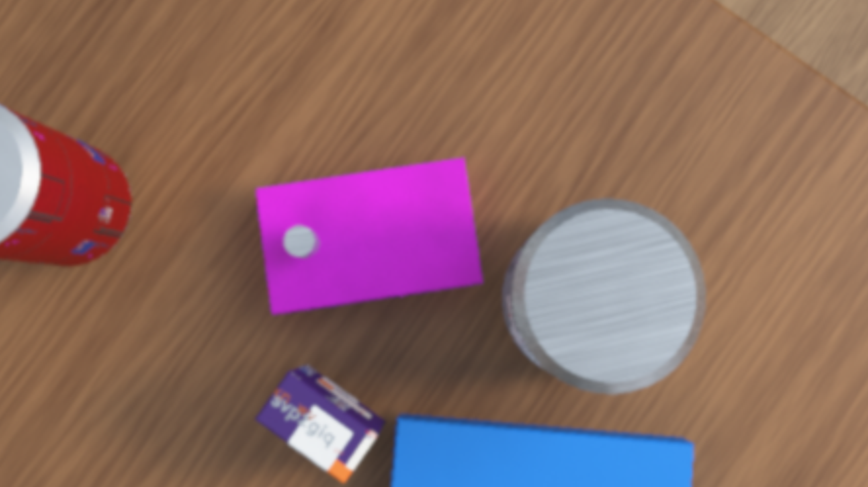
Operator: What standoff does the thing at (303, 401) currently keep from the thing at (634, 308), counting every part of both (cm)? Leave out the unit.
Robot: 6.4
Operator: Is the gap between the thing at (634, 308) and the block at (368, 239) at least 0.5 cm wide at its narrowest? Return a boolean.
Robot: True
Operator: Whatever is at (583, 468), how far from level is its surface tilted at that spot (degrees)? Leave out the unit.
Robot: 0
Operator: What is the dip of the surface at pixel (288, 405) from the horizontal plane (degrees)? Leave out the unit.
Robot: 0
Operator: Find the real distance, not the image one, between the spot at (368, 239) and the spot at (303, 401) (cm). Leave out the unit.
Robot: 7.7
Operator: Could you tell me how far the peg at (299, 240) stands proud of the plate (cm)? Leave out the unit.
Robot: 1.9
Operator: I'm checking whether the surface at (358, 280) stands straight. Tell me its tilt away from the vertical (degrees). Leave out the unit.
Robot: 90
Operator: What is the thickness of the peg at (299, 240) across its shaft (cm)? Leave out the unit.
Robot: 1.2
